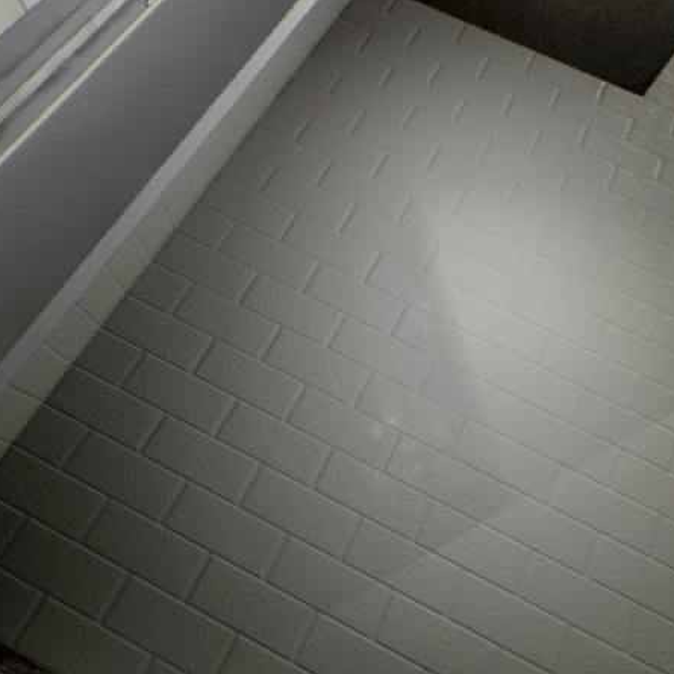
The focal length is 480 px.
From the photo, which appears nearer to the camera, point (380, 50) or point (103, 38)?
point (103, 38)

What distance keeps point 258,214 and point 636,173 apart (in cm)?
182

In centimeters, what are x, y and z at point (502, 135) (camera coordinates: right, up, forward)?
(81, 97, 238)

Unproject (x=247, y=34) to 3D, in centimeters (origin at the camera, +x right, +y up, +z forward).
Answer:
(-23, 80, 133)

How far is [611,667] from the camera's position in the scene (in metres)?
1.53

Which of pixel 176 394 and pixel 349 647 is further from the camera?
pixel 176 394

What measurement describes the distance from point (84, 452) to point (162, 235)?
0.89 m

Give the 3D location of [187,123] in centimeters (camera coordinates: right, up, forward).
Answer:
(-36, 51, 120)

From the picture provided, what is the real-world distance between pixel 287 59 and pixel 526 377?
1.80m

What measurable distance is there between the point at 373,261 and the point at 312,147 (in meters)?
0.65

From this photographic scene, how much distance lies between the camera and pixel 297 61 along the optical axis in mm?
2428

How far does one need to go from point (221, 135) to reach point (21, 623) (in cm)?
190

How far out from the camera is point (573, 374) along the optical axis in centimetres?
192

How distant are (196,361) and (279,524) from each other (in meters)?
0.68

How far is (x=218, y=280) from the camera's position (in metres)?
2.00

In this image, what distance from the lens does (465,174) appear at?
2.28 m

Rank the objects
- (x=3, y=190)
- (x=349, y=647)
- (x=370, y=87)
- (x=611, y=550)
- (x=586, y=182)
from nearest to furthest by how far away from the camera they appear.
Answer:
(x=3, y=190)
(x=349, y=647)
(x=611, y=550)
(x=586, y=182)
(x=370, y=87)

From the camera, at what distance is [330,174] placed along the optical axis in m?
2.24

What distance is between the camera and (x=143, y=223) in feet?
6.11

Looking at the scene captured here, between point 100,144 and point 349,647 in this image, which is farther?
point 349,647

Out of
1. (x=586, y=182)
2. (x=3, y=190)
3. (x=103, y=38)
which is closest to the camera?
(x=3, y=190)

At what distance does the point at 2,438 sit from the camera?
1666 mm

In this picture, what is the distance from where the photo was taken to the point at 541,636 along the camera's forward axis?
1555 millimetres
